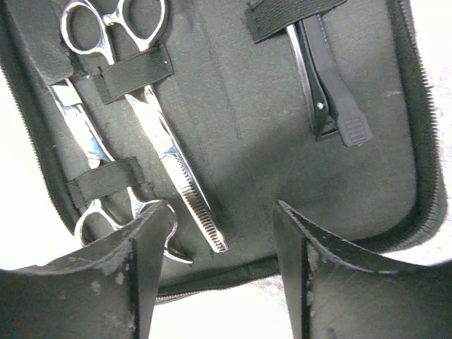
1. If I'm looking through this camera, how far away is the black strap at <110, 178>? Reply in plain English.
That's 15.0 centimetres.
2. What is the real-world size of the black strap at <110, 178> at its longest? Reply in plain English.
That's around 4.2 centimetres.
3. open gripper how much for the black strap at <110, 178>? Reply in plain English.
I'd estimate 1.5 centimetres.
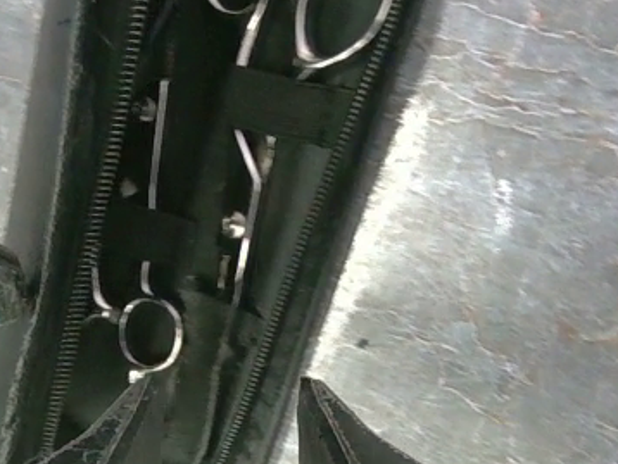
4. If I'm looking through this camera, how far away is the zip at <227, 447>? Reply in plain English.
That's 20.8 centimetres.
